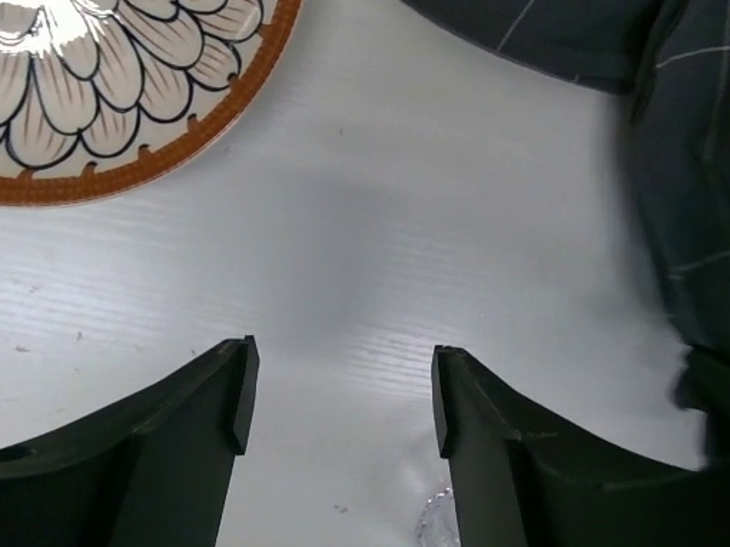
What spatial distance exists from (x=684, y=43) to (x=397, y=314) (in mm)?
175

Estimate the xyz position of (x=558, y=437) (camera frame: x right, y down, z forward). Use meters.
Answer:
(0.029, 0.025, 0.084)

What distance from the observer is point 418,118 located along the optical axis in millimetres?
255

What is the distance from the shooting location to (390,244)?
0.894 feet

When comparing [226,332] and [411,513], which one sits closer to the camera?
[226,332]

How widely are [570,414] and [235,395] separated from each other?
255 mm

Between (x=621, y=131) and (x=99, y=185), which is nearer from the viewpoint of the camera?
(x=99, y=185)

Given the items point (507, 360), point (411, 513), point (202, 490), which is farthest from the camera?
point (411, 513)

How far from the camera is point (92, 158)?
21.0 cm

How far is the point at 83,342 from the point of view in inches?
10.22

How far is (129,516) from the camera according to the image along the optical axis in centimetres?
7.8

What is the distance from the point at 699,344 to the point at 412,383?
5.68 inches

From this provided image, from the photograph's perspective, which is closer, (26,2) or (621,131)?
(26,2)

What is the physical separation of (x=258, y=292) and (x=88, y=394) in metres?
0.097

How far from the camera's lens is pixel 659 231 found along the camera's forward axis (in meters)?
0.271

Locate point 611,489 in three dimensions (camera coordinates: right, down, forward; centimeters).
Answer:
(2.0, 1.8, 4.5)

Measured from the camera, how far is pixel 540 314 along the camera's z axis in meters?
0.304

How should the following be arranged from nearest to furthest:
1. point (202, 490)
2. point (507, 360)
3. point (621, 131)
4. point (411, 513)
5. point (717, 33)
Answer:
point (202, 490), point (717, 33), point (621, 131), point (507, 360), point (411, 513)

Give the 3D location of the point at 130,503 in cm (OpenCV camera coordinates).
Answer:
(-3.3, 3.3, 7.9)

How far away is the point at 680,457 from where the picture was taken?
1.211ft

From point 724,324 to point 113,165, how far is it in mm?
281

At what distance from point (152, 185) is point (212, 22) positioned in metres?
0.072

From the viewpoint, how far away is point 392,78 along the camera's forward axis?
0.247 meters
